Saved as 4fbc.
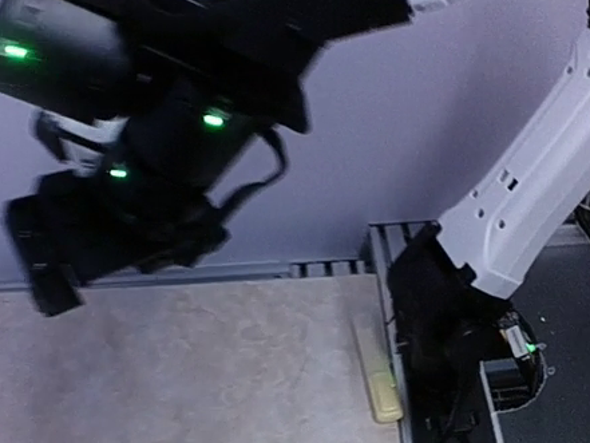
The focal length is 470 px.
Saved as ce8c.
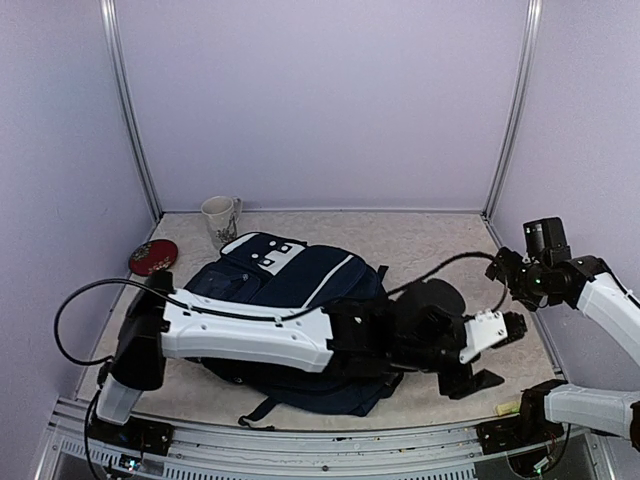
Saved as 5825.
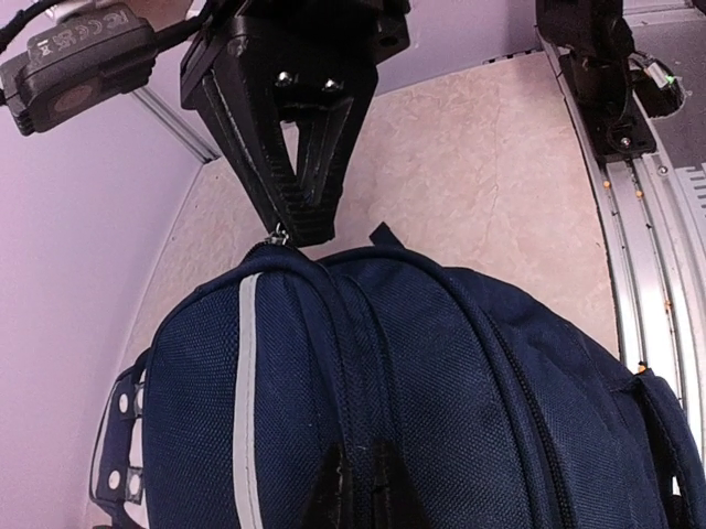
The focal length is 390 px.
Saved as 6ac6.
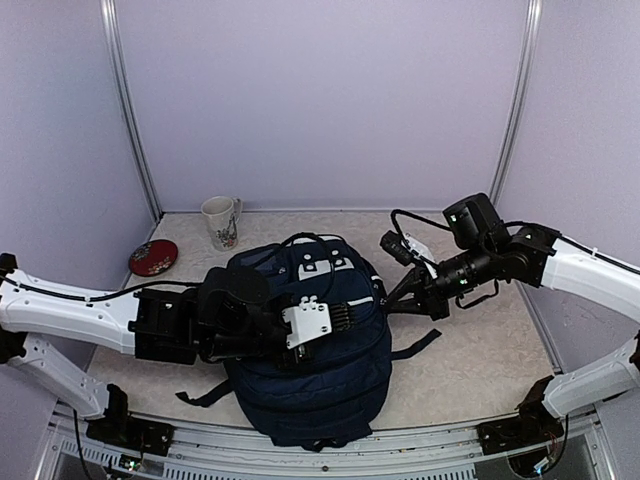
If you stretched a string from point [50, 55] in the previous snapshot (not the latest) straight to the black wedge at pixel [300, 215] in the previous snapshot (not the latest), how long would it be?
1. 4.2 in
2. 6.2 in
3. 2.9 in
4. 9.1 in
1
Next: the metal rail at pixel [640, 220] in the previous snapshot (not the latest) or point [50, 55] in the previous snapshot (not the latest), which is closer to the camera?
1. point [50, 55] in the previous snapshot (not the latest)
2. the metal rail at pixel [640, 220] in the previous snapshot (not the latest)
1
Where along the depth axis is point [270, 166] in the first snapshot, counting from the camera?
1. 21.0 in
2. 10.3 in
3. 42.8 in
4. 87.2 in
1
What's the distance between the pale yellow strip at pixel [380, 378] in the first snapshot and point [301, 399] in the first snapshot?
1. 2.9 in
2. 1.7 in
1
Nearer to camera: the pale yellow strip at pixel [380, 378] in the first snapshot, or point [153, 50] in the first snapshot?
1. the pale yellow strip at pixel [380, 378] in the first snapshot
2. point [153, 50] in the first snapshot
2
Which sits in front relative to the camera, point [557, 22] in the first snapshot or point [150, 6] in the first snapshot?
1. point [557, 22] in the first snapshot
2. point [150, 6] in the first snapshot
2
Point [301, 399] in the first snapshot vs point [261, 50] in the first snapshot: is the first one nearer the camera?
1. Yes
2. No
2
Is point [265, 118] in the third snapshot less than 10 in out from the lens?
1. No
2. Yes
2
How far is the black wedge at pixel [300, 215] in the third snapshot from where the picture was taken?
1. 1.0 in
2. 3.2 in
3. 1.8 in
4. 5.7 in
4
